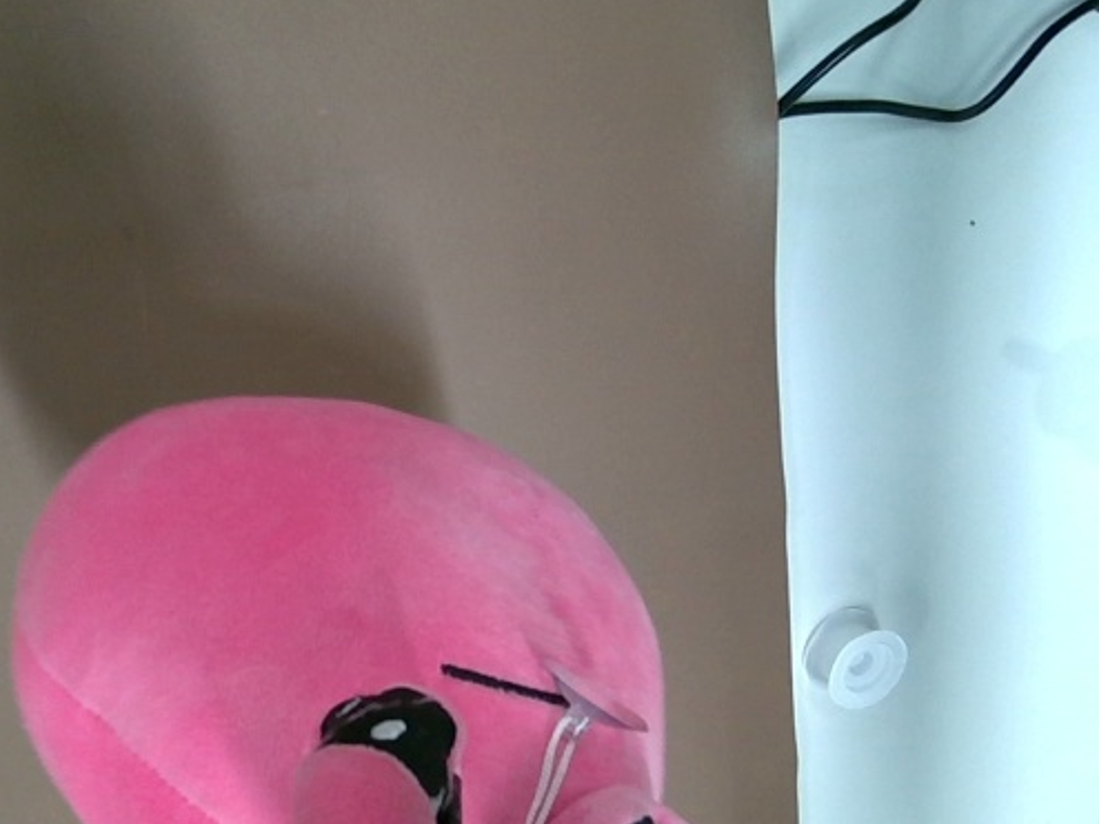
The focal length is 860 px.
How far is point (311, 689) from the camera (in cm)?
20.1
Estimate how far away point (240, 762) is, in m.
0.193
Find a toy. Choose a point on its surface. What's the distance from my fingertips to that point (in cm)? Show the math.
Where the fingertips would meet: at (386, 820), depth ≈ 16.4 cm
Toy: at (307, 620), depth ≈ 21.6 cm
Ahead = object depth - fingertip depth = 21.6 - 16.4 = 5.2 cm
Right of the fingertips ≈ -2.3 cm
Down from the fingertips ≈ -3.1 cm
Straight-line distance = √(ahead² + right² + down²) = √(5.2² + (-2.3)² + (-3.1)²) = 6.5 cm
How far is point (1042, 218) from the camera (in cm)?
48.4
